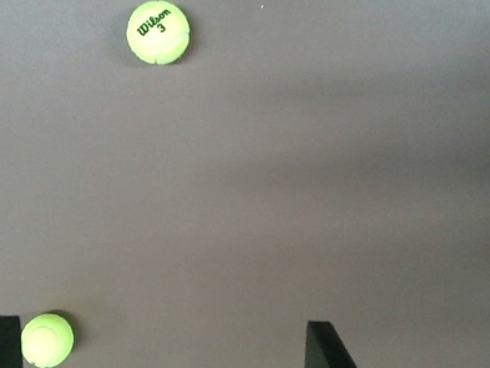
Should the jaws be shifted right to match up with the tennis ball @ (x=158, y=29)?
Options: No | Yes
No
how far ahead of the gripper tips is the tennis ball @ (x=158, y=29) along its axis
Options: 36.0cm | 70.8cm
36.0cm
